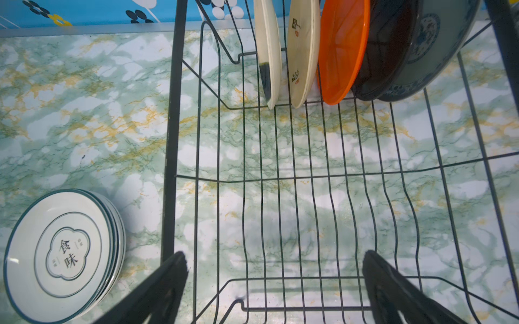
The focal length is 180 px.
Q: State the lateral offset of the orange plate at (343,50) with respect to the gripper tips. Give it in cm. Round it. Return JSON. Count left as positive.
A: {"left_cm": -9}
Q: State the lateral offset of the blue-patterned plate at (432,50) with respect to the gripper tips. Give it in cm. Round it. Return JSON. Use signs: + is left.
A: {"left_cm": -18}
